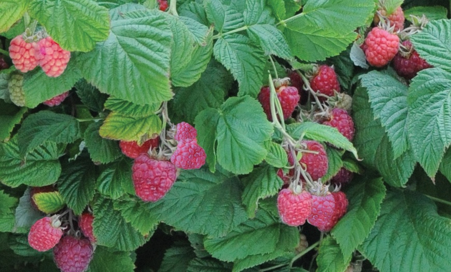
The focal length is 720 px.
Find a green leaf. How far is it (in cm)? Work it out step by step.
Position in the image: (378, 144)
Opposite edges: (352, 97), (403, 185)
Apparent size = sqrt((403 - 352)**2 + (185 - 97)**2) = 102 px
Physical size ~ 6.0 cm
Depth = focal length * physical size / apparent size = 720 * 6.0 / 102 = 42.4 cm
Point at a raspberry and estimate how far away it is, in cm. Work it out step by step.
Position in the image: (152, 177)
Opposite edges: (144, 154), (159, 199)
Apparent size = sqrt((159 - 144)**2 + (199 - 154)**2) = 47 px
Physical size ~ 2.5 cm
Depth = focal length * physical size / apparent size = 720 * 2.5 / 47 = 38.3 cm
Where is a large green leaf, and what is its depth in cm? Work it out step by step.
Position in the image: (131, 59)
Opposite edges: (112, 94), (157, 14)
Apparent size = sqrt((157 - 112)**2 + (94 - 14)**2) = 92 px
Physical size ~ 4.1 cm
Depth = focal length * physical size / apparent size = 720 * 4.1 / 92 = 32.1 cm
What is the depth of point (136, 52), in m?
0.319
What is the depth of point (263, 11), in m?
0.382
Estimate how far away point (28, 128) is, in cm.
38.5
